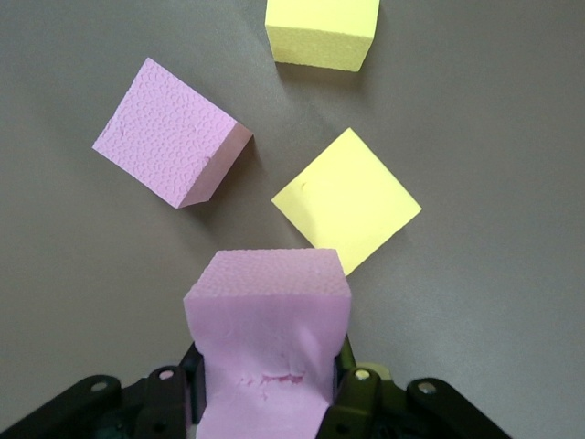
Tap the pink block at (x=167, y=136) on its side nearest the yellow block at (x=345, y=201). Does it scoot left or right as the camera sees it? left
Explaining to a person looking back at the camera: is the pink block at (x=167, y=136) on their left or right relative to the yellow block at (x=345, y=201)? right
